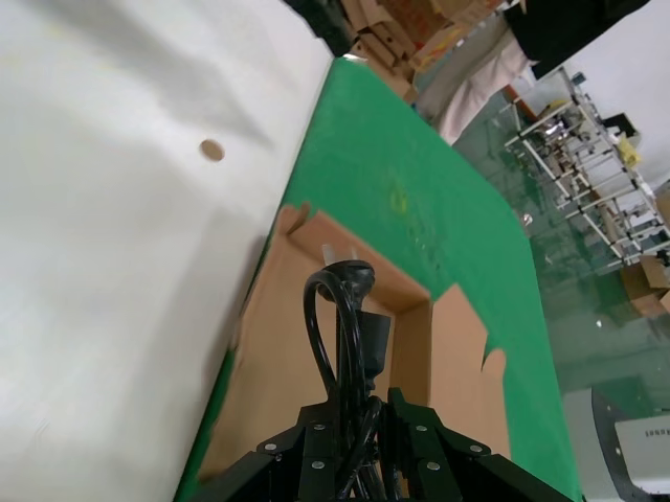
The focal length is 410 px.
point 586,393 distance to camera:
81.5 in.
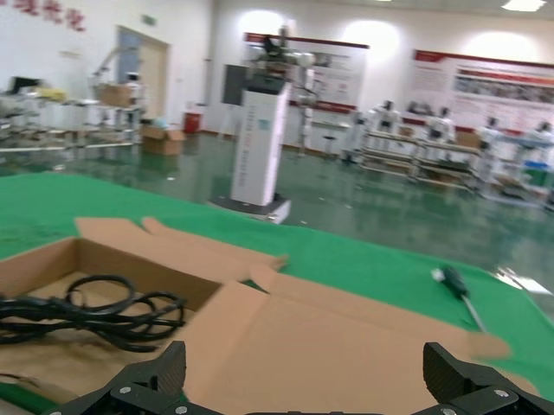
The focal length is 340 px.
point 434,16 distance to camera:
224.6 in.
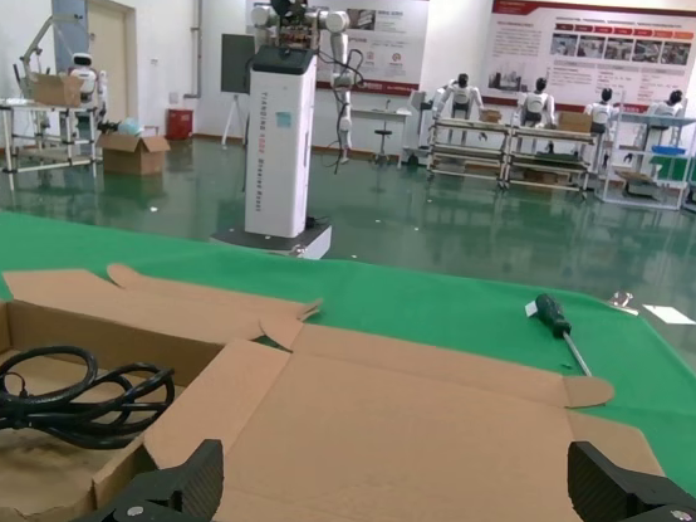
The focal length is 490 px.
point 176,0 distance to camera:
259.0 in.
